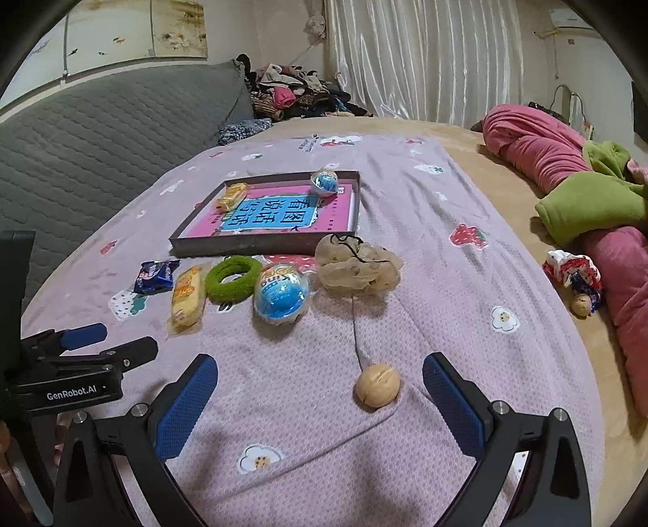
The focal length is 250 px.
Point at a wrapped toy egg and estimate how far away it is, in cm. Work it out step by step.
Position in the image: (282, 298)
Endpoints: (273, 324), (289, 265)
Size in the image = sqrt((289 - 273)^2 + (324 - 265)^2) = 61 px
True size ≈ 5.6 cm
Depth = focal length * true size / size in the image = 250 * 5.6 / 61 = 23.0 cm
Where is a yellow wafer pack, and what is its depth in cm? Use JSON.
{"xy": [187, 298], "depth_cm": 24.7}
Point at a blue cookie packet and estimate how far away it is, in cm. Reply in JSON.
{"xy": [156, 276], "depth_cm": 29.3}
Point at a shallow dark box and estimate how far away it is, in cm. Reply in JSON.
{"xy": [251, 245], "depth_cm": 34.1}
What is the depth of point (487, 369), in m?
0.171
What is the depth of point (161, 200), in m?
0.557
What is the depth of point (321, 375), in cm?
19.8
